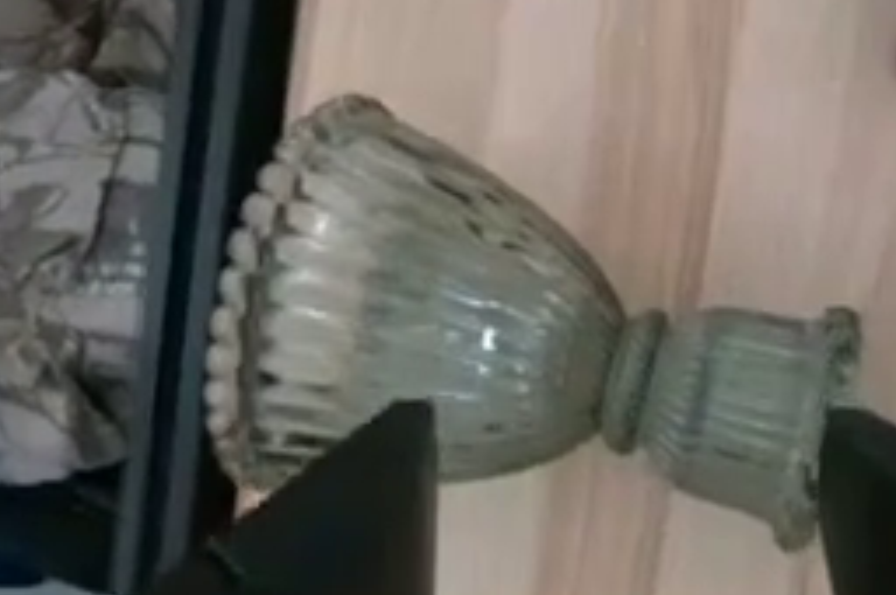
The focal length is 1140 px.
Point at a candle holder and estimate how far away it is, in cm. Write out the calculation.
Position in the image: (411, 288)
Opposite edges: (222, 284), (855, 354)
Apparent span = √((855 - 222)² + (354 - 284)²) = 637 px
Actual span ≈ 9.6 cm
Depth = focal length · actual span / apparent span = 1140 · 9.6 / 637 = 17.2 cm
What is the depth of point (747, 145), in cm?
20.1
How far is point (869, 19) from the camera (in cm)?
19.2
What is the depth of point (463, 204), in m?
0.17
